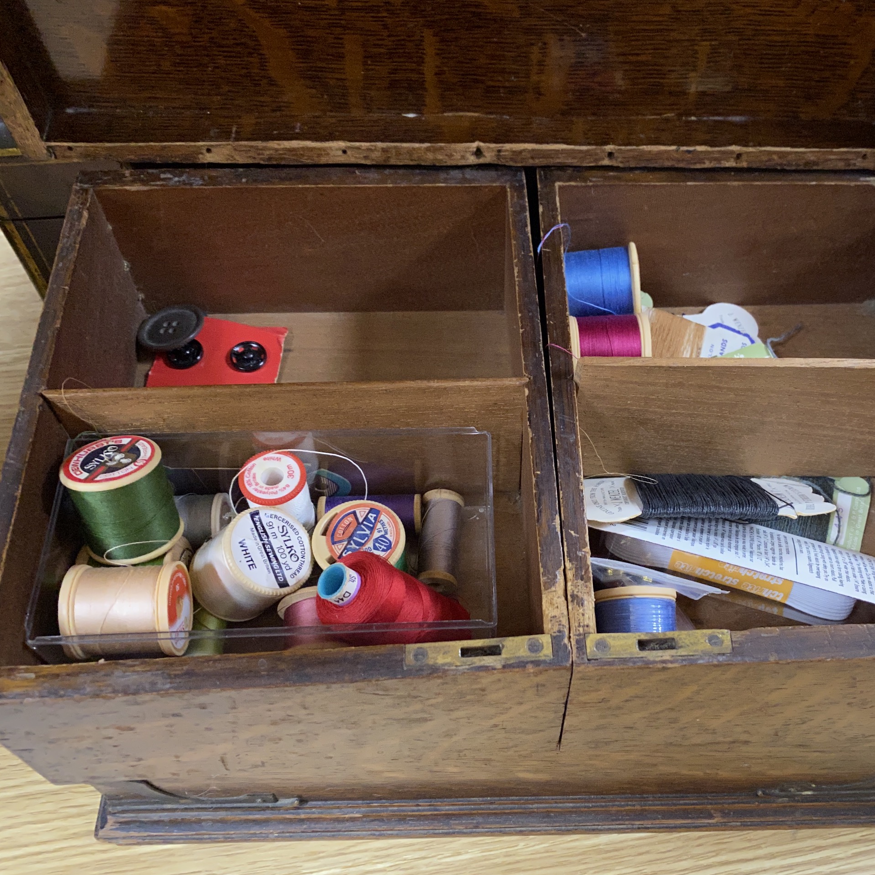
Not the pixel distance, the real one: how far is the white thread spool at (125,610) from the spool of thread at (382,602), in centimetres? Answer in a sentence. The distance from the white thread spool at (125,610) to the spool of thread at (382,602) is 6.7cm.
To pick up the white thread spool at (125,610), how wide is it across, in centimetres? Answer in a sentence. For the white thread spool at (125,610), the width is 2.3cm.
I'm about to grab the green thread spool at (123,499). How wide is it, in centimetres? Answer in a sentence. A grasp on the green thread spool at (123,499) requires a jaw opening of about 2.6cm.
How long do you think the clear plastic box at (329,447) is, in centimetres? Answer in a sentence. The actual length of the clear plastic box at (329,447) is close to 13.5cm.
